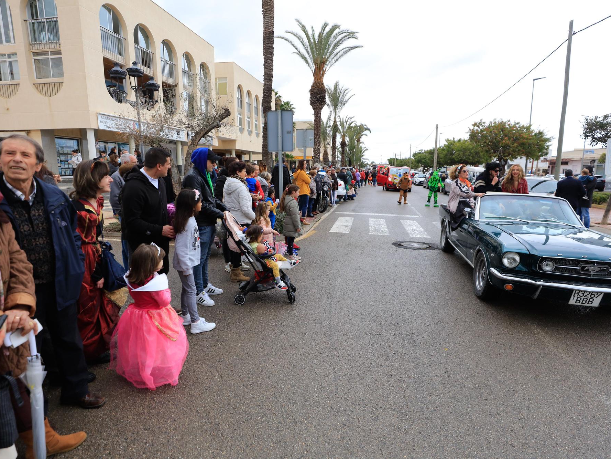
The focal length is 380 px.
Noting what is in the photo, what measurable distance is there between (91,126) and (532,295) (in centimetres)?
2326

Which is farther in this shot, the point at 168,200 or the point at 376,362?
the point at 168,200

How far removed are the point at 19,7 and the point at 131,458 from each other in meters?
27.1

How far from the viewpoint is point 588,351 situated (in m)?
3.83

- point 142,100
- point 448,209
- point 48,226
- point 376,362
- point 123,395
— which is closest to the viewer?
point 48,226

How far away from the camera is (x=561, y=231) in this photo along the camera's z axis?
520 cm

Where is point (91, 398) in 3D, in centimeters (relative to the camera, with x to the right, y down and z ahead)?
(-160, 126, 286)

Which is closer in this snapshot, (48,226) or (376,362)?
(48,226)

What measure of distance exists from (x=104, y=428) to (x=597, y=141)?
48.7 metres

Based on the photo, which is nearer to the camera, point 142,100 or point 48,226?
point 48,226

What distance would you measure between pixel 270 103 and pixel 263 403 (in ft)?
43.7

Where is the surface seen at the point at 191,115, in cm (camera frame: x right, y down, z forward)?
(-679, -680, 2270)

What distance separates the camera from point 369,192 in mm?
27849

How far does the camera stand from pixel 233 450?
247 centimetres

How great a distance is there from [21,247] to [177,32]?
32885mm

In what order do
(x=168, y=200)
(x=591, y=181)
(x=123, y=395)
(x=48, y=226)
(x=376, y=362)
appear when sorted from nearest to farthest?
(x=48, y=226), (x=123, y=395), (x=376, y=362), (x=168, y=200), (x=591, y=181)

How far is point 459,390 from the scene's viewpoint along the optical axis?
3141 mm

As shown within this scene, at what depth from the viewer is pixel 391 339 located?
4.08 m

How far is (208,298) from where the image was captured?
5023 mm

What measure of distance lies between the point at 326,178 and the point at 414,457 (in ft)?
45.6

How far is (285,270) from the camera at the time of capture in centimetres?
665

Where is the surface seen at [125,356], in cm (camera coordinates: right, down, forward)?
(-148, 104, 313)

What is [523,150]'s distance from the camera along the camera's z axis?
3309 cm
